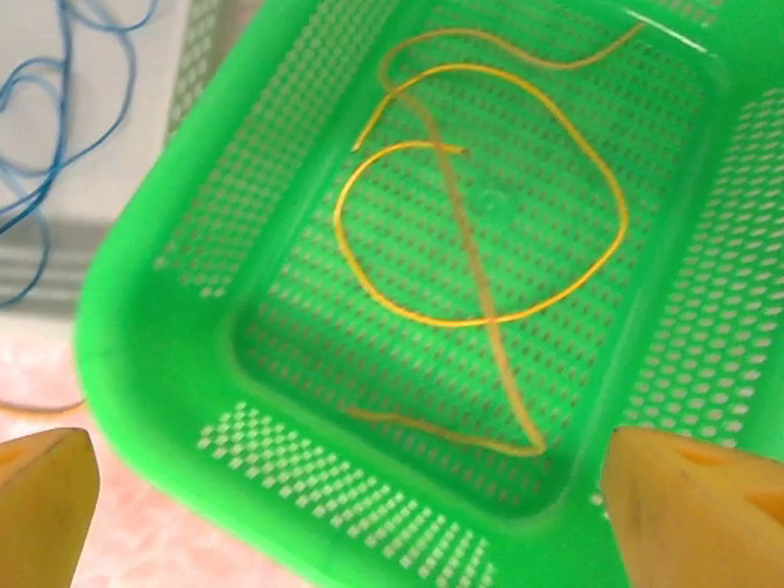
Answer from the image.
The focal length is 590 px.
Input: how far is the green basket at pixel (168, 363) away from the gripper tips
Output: About 17.6 cm from the green basket at pixel (168, 363).
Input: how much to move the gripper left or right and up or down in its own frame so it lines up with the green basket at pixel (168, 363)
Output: The in-plane displacement from the gripper axis to the green basket at pixel (168, 363) amounts to 7.6 cm to the left and 8.6 cm down.
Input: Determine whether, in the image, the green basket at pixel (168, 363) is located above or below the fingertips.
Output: In the image, the green basket at pixel (168, 363) is above the fingertips.
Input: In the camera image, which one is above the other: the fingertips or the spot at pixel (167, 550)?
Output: The fingertips appear above the spot at pixel (167, 550) in the camera image.
